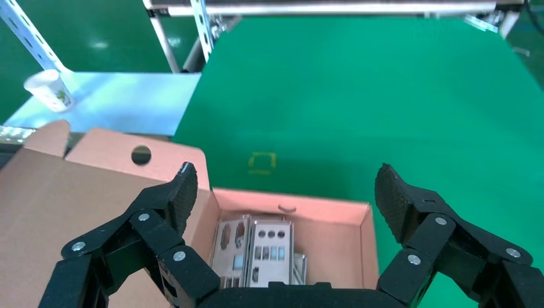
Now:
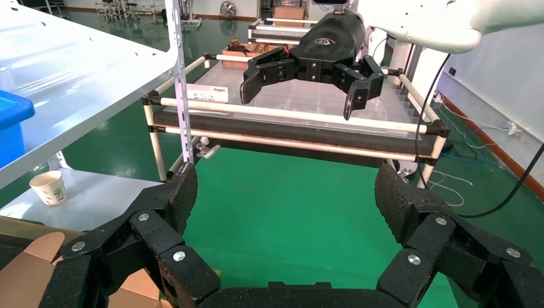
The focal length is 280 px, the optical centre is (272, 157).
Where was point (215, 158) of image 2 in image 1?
[240, 29]
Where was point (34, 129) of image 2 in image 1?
out of view
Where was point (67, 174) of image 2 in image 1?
[67, 78]
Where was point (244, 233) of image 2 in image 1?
[298, 108]
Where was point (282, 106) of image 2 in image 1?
out of view
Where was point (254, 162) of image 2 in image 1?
[290, 27]
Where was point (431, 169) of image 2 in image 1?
[516, 19]
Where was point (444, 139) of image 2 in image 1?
out of view
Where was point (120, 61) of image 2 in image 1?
out of view
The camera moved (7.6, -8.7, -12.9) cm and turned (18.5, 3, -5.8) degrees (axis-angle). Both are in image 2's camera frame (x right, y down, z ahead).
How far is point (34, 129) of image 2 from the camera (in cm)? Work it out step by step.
In image 1: out of view, so can't triangulate
Depth ≈ 36.8 cm
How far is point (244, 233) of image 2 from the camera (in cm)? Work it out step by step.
In image 1: (298, 108)
Lens distortion: small
With the camera's turn undone = (298, 108) rotated by (-18.5, -3, 5.8) degrees = (283, 201)
Shift in x = 283 − 244 = 39 px
Pixels from centre = 283 − 272 = 11 px
Depth = (focal length × move right − pixels from centre × move ahead) / shift = (280 × 7.6 − 11 × (-12.9)) / 39 = (2128 − (-141.9)) / 39 = 2269.9 / 39 = 58.2 cm
